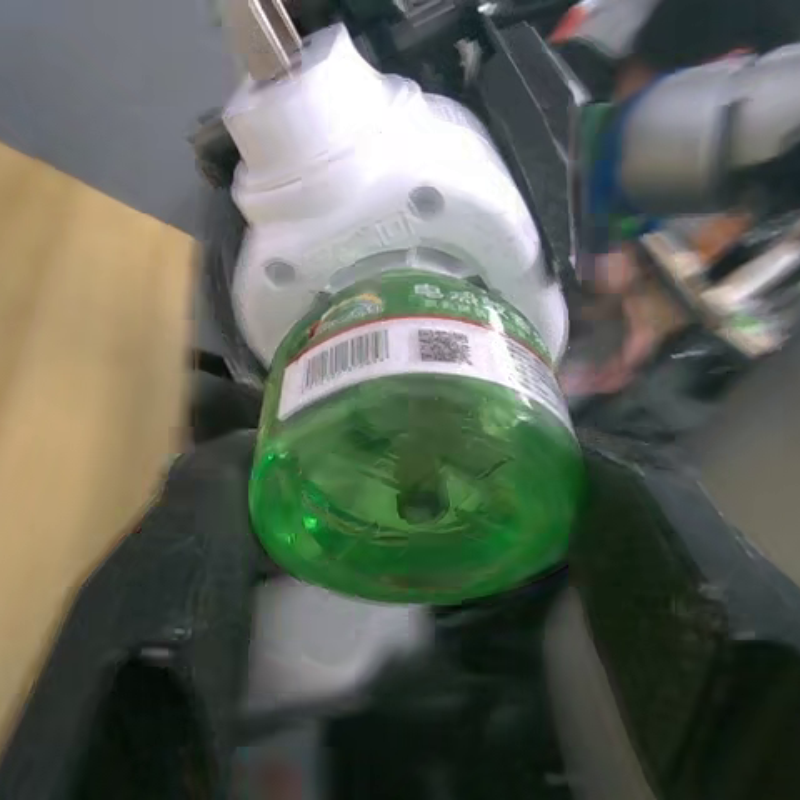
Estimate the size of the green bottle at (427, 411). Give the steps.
Physical size ≈ 4.6 cm
Opposite edges: (397, 600), (450, 276)
Size in pixels = √((450 - 397)² + (600 - 276)²) = 328 px
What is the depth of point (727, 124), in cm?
24.0
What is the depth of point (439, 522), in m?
0.085
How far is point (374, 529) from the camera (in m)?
0.086
